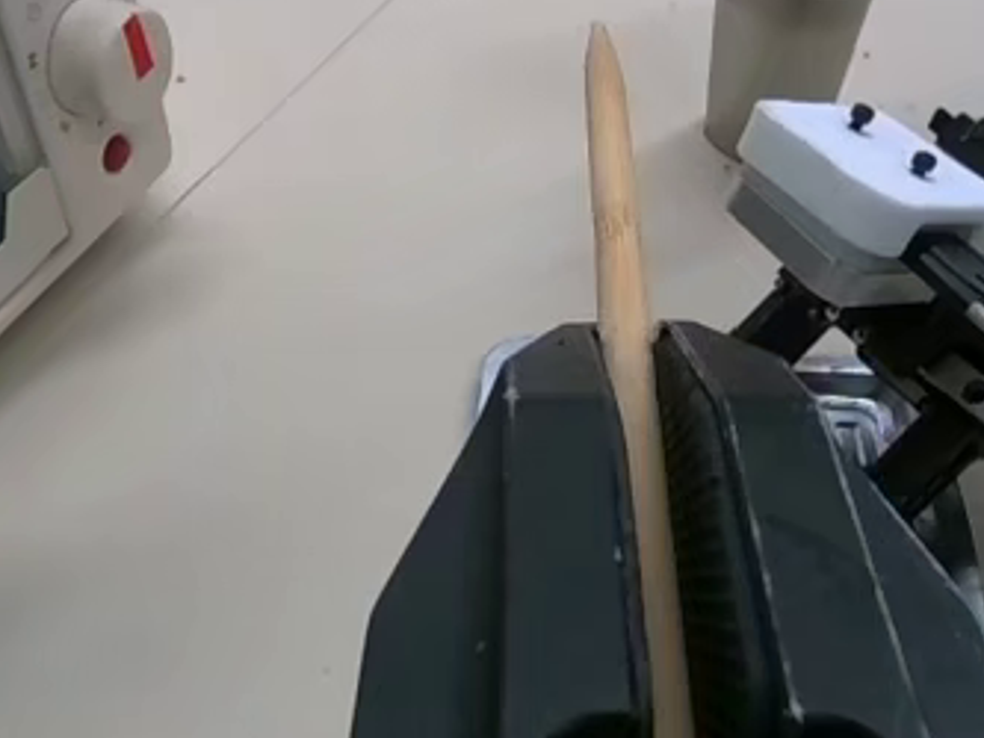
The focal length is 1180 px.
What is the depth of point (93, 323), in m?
0.38
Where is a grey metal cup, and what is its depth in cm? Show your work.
Location: (787, 30)
Endpoints: (713, 28), (855, 37)
Size in the image = √((855 - 713)² + (37 - 28)²) = 142 px
Real size ≈ 5.1 cm
Depth = focal length × real size / size in the image = 1180 × 5.1 / 142 = 42.4 cm
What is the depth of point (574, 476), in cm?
7.3
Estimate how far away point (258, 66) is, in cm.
49.2
